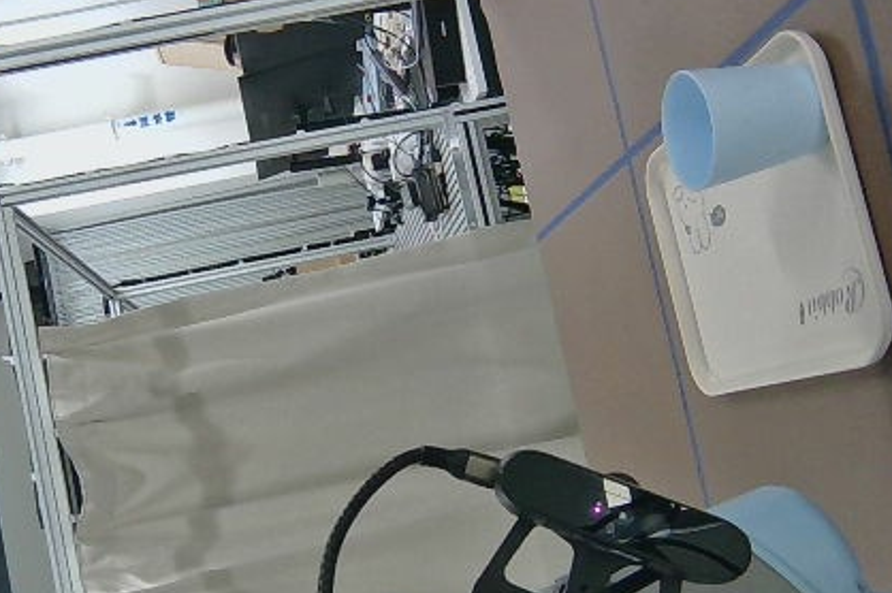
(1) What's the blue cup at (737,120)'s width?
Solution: roughly 2.5 inches
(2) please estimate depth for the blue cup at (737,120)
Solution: roughly 23.4 inches
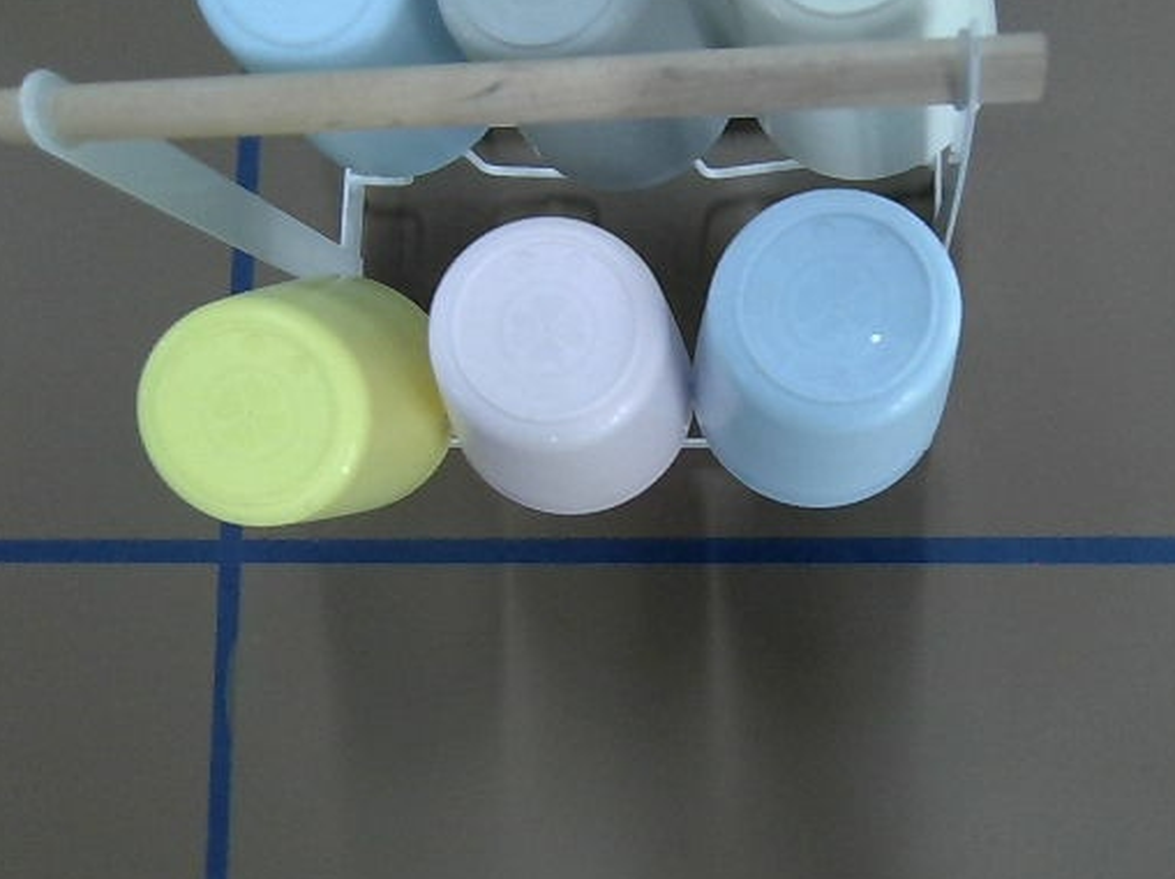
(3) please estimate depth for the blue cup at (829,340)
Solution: roughly 9.4 inches
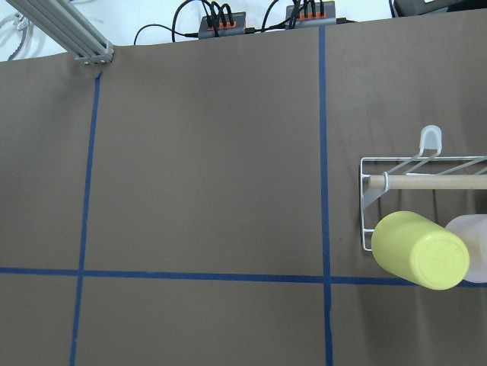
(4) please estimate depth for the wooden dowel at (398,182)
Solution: roughly 13.3 inches
